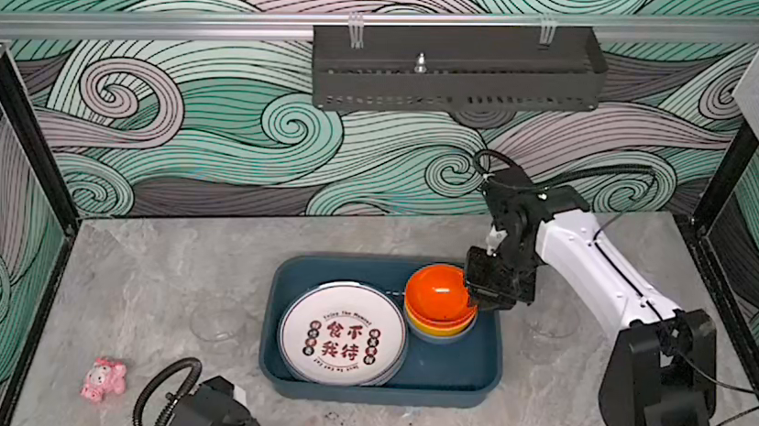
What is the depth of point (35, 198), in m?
1.188
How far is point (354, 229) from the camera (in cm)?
124.4
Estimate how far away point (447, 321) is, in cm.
101.8
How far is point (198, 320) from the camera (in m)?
1.071
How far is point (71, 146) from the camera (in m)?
1.173
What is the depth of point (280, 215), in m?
1.282
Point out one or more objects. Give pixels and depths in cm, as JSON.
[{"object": "yellow bowl", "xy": [431, 333], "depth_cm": 102.4}, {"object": "white plate red circle characters", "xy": [346, 333], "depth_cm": 104.4}, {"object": "blue bowl", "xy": [422, 335], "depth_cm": 102.7}, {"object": "clear drinking glass", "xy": [219, 330], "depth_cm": 104.6}, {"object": "teal plastic bin", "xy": [335, 326], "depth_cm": 105.5}, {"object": "small pink toy", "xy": [106, 376], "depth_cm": 98.5}]
